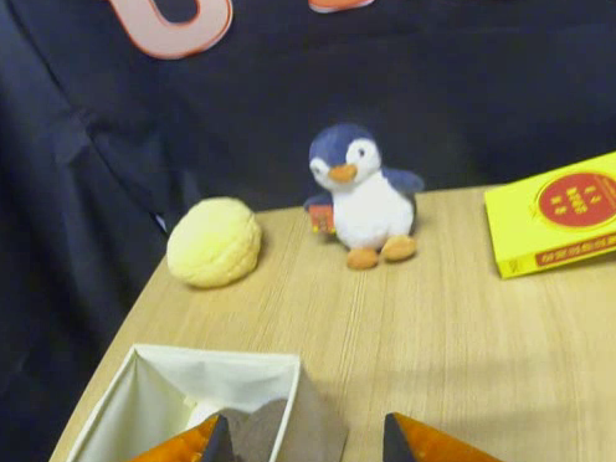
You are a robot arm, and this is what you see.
Prompt: For this image, determine the depth of the yellow bun-like toy located at x=214, y=244.
Response: From the viewpoint of this photo, the yellow bun-like toy located at x=214, y=244 is 612mm away.

Prompt: How far does the camera sit from the plush penguin located at x=373, y=190?
Response: The plush penguin located at x=373, y=190 appears at a camera distance of 556mm.

Prompt: Before the grasp: does the yellow bun-like toy located at x=214, y=244 fit within a 60mm grip aperture?
Response: no

